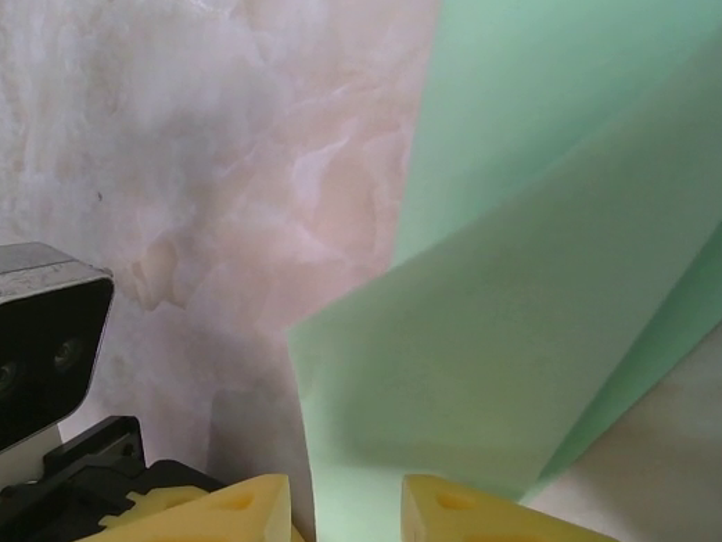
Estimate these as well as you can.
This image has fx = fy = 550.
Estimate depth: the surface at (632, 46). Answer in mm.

87

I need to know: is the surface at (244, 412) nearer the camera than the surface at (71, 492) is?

No.

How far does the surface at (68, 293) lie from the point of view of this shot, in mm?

113

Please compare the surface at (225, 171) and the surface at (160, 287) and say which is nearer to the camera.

surface at (225, 171)

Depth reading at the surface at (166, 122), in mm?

194

